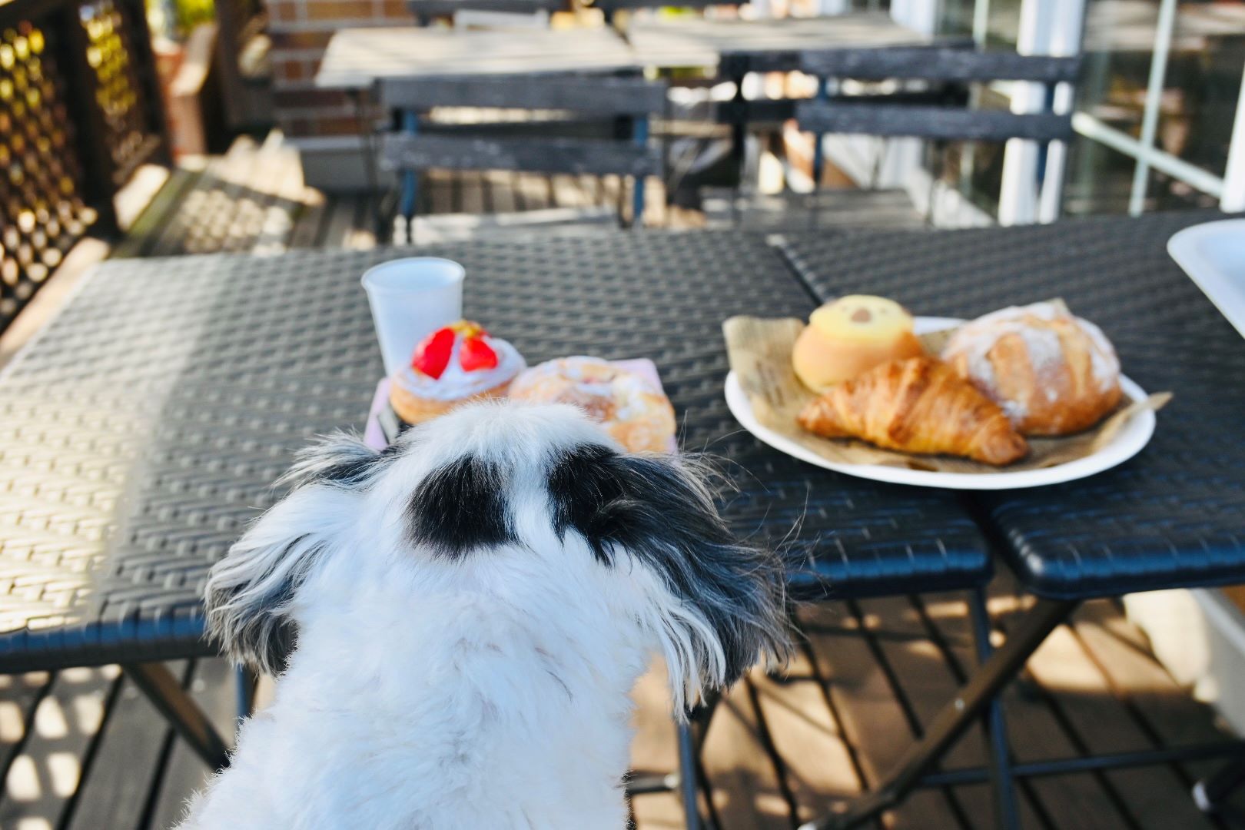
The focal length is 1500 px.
> Which of these two is the bigger thing: the strawberry cream pastry, the white paper plate near <961, 482>?
[A] the white paper plate
[B] the strawberry cream pastry
[A]
> Test: the clear plastic cup width greater than 150 mm?
[A] No
[B] Yes
[A]
> If you measured the croissant with a tape, what would you get along its longest side?
[A] 313 mm
[B] 195 mm
[C] 75 mm
[D] 121 mm
[D]
> The white paper plate near <961, 482> from the brown paper liner near <789, 396>, distance?
[A] 138 mm
[B] 270 mm
[A]
